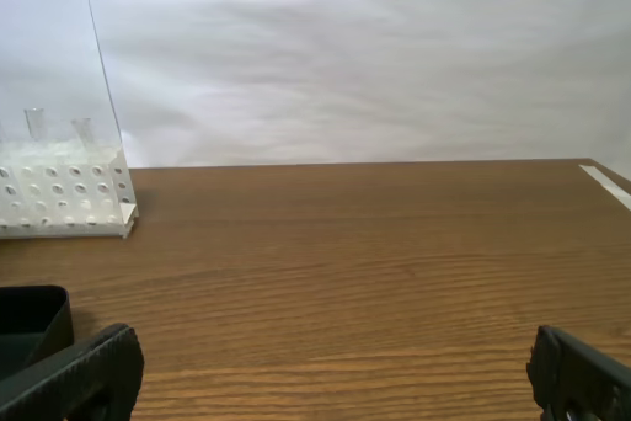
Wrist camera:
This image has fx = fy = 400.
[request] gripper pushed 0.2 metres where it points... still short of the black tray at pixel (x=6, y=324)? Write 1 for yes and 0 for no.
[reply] 0
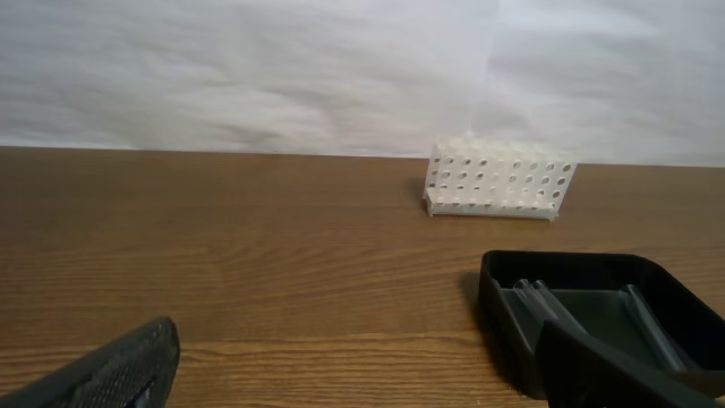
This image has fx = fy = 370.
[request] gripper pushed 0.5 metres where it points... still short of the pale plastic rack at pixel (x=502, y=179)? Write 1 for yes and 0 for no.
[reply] 0
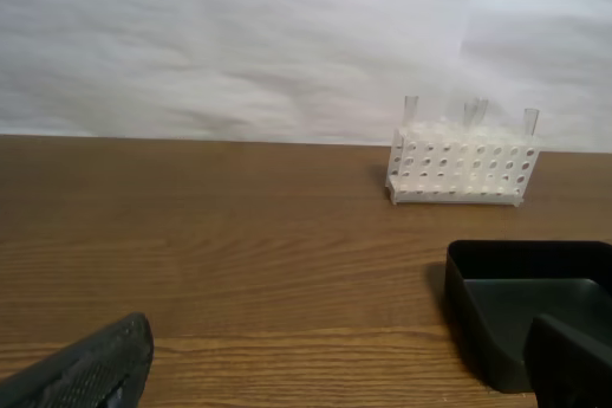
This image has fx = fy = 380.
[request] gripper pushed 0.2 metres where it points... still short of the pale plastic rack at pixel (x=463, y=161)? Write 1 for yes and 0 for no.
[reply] 1
